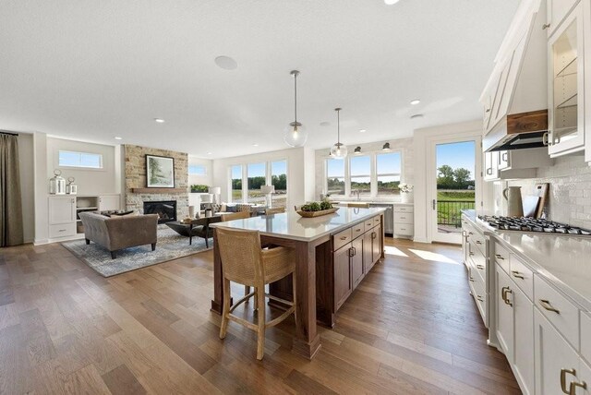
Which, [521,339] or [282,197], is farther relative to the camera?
[282,197]

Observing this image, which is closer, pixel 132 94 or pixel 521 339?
pixel 521 339

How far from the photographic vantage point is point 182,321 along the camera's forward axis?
6.63 feet

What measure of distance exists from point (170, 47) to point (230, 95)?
3.56 feet

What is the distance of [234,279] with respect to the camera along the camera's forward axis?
5.57 ft

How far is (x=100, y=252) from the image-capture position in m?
4.30

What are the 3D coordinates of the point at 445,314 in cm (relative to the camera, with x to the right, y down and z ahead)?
(142, 110, 208)

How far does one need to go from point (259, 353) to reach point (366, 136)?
203 inches

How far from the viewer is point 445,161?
15.6 feet

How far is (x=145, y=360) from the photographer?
5.11ft

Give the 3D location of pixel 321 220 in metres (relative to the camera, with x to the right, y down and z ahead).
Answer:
(0.29, 0.25, 2.44)

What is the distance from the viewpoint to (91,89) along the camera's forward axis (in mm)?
2963

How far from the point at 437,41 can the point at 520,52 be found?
0.70 meters

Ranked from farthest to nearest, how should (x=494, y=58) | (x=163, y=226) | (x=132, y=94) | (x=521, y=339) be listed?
(x=163, y=226), (x=132, y=94), (x=494, y=58), (x=521, y=339)

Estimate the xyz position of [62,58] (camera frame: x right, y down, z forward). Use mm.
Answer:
(-2431, -1449, 2295)

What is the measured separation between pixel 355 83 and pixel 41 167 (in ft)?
23.1

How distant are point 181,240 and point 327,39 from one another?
5.00 meters

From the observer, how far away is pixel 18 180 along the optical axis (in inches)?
197

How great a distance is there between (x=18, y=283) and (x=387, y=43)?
5211mm

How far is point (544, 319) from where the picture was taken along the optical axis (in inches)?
37.8

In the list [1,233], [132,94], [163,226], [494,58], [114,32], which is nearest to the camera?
[114,32]

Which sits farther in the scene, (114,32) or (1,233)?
(1,233)

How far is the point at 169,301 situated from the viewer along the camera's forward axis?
2.39 meters
